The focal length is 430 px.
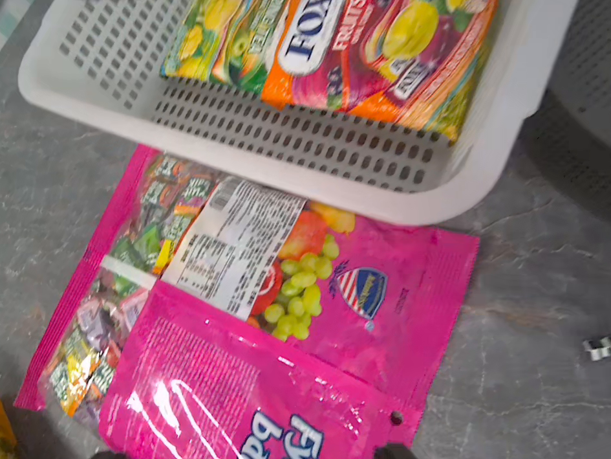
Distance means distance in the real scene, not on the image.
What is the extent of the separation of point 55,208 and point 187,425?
26.2 cm

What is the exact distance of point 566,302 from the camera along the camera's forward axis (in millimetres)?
271

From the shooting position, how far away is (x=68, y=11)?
13.51 inches

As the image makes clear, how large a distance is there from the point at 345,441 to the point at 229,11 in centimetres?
33.5

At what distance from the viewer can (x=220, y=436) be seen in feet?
0.829

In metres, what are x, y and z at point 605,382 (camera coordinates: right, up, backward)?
(0.156, -0.076, -0.253)

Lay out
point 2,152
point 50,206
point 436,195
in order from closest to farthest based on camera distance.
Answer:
1. point 436,195
2. point 50,206
3. point 2,152

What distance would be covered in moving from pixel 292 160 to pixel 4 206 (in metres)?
0.315

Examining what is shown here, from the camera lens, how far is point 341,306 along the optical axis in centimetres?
27.5

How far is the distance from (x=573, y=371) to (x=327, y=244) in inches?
5.89

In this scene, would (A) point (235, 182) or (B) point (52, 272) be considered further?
(B) point (52, 272)

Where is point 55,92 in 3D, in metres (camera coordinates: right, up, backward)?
(-0.198, 0.101, -0.321)

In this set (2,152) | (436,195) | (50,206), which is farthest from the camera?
(2,152)

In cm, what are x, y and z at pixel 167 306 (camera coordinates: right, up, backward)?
(-9.3, -4.8, -27.9)

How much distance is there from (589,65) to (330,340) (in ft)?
0.635

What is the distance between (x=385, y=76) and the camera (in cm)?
31.7

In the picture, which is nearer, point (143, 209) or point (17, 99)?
point (143, 209)

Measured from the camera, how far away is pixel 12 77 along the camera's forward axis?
498 millimetres

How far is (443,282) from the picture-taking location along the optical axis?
0.930 feet

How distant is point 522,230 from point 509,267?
0.024 meters

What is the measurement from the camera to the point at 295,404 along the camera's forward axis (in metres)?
0.259

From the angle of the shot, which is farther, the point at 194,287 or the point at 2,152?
the point at 2,152

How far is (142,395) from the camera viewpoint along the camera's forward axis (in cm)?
26.2
